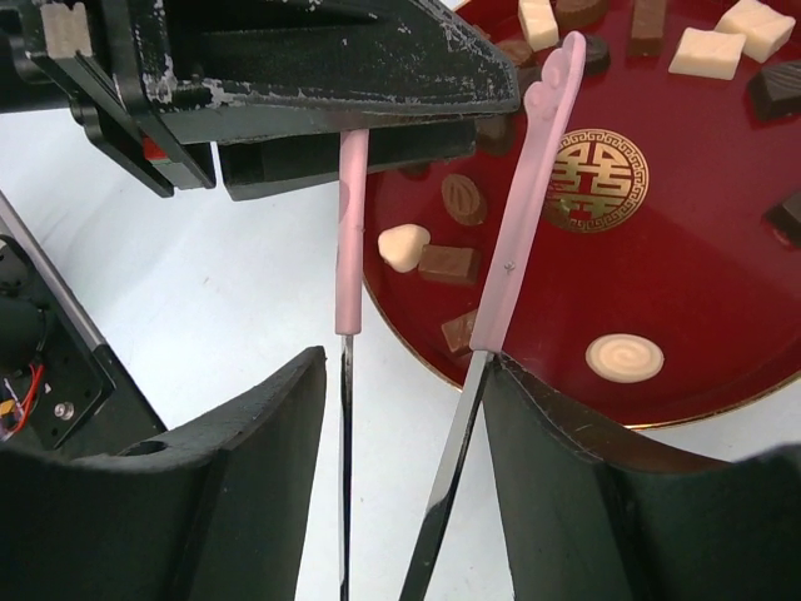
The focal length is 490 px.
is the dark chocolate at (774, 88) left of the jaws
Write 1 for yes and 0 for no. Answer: 0
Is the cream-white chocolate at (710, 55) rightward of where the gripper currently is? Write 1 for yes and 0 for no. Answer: 1
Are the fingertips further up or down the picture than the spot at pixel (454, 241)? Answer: down
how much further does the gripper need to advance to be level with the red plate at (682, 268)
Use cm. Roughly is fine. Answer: about 11 cm
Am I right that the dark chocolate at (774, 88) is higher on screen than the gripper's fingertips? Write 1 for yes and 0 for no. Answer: 1
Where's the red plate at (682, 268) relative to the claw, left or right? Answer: right
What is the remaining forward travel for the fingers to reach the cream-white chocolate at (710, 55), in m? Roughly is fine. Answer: about 0.21 m
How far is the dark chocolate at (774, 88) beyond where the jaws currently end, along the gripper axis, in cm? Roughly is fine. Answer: about 18 cm
